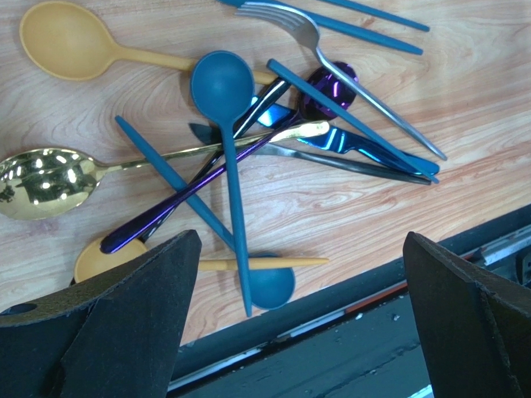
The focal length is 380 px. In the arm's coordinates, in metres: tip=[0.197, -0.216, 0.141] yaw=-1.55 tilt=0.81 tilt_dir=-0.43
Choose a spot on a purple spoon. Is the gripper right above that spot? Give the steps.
Purple spoon: pixel (311, 112)
Going straight down, the gripper lands at: (233, 196)
Error right in the picture ≈ 0.062 m
Error up in the picture ≈ 0.057 m
Picture right, in the arm's axes = (cos(yaw), sin(yaw)) = (cos(-1.55), sin(-1.55)) = (0.021, -1.000)
Picture up, in the arm's axes = (-sin(yaw), cos(yaw)) = (1.000, 0.021)
Move = error right × picture right + error up × picture up = 0.062 × (0.021, -1.000) + 0.057 × (1.000, 0.021) = (0.058, -0.061) m
Target = tip + move = (0.197, -0.216) + (0.058, -0.061) = (0.255, -0.277) m
Distance to move = √(0.058² + (-0.061)²) = 0.084 m
Lined up (within 0.02 m)? 0.084 ≥ 0.02, so no
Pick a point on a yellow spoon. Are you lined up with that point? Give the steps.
Yellow spoon: pixel (94, 261)
Going straight down, the gripper lands at: (233, 196)
Error right in the picture ≈ -0.086 m
Error up in the picture ≈ -0.037 m
Picture right, in the arm's axes = (cos(yaw), sin(yaw)) = (cos(-1.55), sin(-1.55)) = (0.021, -1.000)
Picture up, in the arm's axes = (-sin(yaw), cos(yaw)) = (1.000, 0.021)
Move = error right × picture right + error up × picture up = -0.086 × (0.021, -1.000) + (-0.037) × (1.000, 0.021) = (-0.039, 0.085) m
Target = tip + move = (0.197, -0.216) + (-0.039, 0.085) = (0.158, -0.131) m
Distance to move = √((-0.039)² + 0.085²) = 0.094 m
Lined up (within 0.02 m)? 0.094 ≥ 0.02, so no
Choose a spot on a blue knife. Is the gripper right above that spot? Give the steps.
Blue knife: pixel (340, 140)
Going straight down, the gripper lands at: (233, 196)
Error right in the picture ≈ 0.089 m
Error up in the picture ≈ 0.035 m
Picture right, in the arm's axes = (cos(yaw), sin(yaw)) = (cos(-1.55), sin(-1.55)) = (0.021, -1.000)
Picture up, in the arm's axes = (-sin(yaw), cos(yaw)) = (1.000, 0.021)
Move = error right × picture right + error up × picture up = 0.089 × (0.021, -1.000) + 0.035 × (1.000, 0.021) = (0.037, -0.088) m
Target = tip + move = (0.197, -0.216) + (0.037, -0.088) = (0.234, -0.304) m
Distance to move = √(0.037² + (-0.088)²) = 0.095 m
Lined up (within 0.02 m)? 0.095 ≥ 0.02, so no
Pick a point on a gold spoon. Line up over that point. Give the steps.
Gold spoon: pixel (45, 179)
Going straight down, the gripper lands at: (233, 196)
Error right in the picture ≈ -0.105 m
Error up in the picture ≈ 0.016 m
Picture right, in the arm's axes = (cos(yaw), sin(yaw)) = (cos(-1.55), sin(-1.55)) = (0.021, -1.000)
Picture up, in the arm's axes = (-sin(yaw), cos(yaw)) = (1.000, 0.021)
Move = error right × picture right + error up × picture up = -0.105 × (0.021, -1.000) + 0.016 × (1.000, 0.021) = (0.014, 0.105) m
Target = tip + move = (0.197, -0.216) + (0.014, 0.105) = (0.211, -0.111) m
Distance to move = √(0.014² + 0.105²) = 0.106 m
Lined up before moving (within 0.02 m)? 0.106 ≥ 0.02, so no
